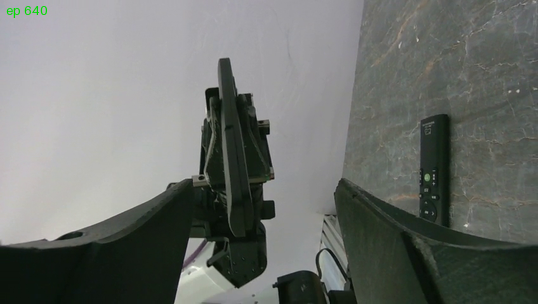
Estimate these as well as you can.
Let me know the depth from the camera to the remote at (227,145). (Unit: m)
0.171 m
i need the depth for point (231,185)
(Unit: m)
0.153 m
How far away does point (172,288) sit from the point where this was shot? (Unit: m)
0.111 m
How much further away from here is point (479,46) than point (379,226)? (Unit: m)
0.187 m
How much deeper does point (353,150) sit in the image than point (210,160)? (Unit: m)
0.341 m
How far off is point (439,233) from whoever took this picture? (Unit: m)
0.074 m
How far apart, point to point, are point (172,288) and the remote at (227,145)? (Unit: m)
0.086 m
